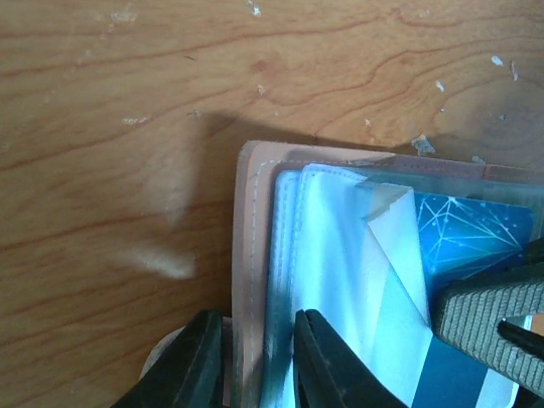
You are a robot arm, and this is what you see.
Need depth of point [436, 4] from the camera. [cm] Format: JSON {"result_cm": 11.8}
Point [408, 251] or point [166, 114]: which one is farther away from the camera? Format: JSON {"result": "point [408, 251]"}
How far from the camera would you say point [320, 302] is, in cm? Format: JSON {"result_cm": 9.9}
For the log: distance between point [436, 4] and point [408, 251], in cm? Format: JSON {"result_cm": 7.4}
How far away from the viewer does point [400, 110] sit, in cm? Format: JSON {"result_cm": 11.9}
